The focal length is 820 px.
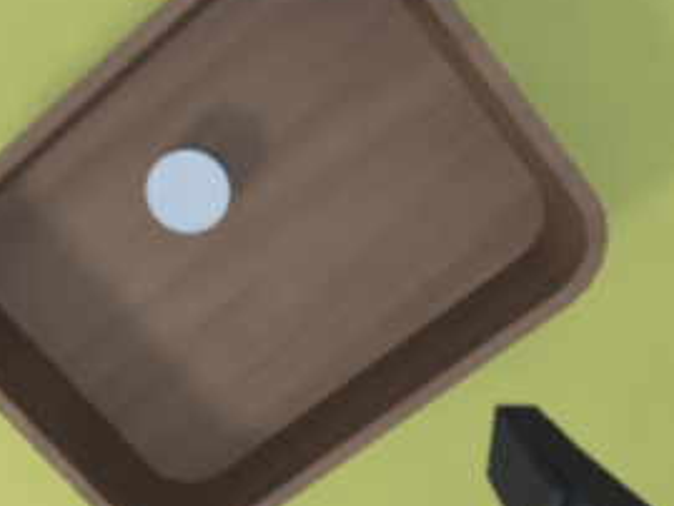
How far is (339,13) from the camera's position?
0.258 m

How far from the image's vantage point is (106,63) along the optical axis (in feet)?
0.714

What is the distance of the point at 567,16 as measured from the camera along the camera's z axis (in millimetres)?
266

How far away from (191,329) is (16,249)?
0.066 metres

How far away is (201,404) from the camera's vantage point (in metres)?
0.287

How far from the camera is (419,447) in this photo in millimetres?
300

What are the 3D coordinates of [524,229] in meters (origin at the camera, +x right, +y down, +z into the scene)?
(0.060, -0.007, 0.279)

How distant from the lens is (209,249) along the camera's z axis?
0.273 metres

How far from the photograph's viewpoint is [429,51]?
26.3 cm

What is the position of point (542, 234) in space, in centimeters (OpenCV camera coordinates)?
(6.5, -0.6, 27.6)

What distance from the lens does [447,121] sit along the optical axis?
26.8 cm

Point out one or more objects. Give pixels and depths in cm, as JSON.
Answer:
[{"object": "cap", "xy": [189, 189], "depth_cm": 25.1}, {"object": "tray", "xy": [306, 256], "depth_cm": 27.6}]
